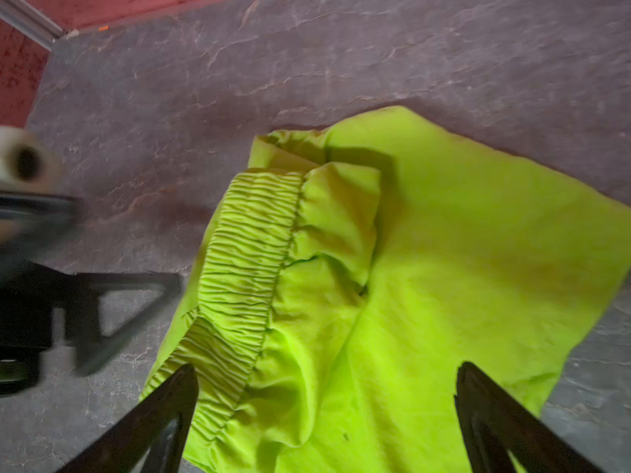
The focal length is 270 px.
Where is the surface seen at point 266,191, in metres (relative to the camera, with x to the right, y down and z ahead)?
(-0.032, -0.028, 0.176)

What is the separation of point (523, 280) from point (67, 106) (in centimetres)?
64.1

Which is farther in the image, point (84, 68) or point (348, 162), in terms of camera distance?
point (84, 68)

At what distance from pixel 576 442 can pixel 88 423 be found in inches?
17.33

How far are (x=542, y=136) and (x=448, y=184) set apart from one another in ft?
0.263

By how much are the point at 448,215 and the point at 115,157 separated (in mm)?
421

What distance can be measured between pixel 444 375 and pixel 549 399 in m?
0.066

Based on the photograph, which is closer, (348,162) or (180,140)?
(348,162)

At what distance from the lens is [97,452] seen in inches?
2.50

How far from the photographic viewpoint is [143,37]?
1.317 ft

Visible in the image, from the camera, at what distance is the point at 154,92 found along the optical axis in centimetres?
36.7

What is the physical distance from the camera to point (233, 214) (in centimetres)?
17.3

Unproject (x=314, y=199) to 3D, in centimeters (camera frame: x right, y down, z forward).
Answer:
(0.0, -2.3, 17.6)

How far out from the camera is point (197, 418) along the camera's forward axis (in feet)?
0.489

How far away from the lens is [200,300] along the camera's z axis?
0.545ft

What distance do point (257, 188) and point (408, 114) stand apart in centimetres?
13.9

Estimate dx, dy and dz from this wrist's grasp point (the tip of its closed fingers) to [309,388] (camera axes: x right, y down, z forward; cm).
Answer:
(-0.5, 4.3, 7.7)

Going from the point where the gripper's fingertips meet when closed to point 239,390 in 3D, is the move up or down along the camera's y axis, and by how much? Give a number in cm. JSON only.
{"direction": "down", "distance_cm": 3.5}

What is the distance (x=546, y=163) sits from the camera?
198mm

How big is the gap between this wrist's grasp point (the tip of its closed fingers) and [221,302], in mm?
90

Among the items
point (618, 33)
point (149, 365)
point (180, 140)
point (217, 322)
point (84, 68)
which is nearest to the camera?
point (217, 322)

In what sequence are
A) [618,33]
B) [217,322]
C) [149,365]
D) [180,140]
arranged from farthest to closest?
[180,140], [149,365], [618,33], [217,322]

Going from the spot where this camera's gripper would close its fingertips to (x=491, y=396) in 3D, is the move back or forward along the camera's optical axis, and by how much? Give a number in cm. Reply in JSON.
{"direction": "back", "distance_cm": 2.0}

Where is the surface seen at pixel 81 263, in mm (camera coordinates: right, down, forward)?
(-303, 32, 353)

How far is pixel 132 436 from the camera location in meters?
0.069

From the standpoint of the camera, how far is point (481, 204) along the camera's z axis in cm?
19.9

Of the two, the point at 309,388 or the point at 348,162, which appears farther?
the point at 348,162
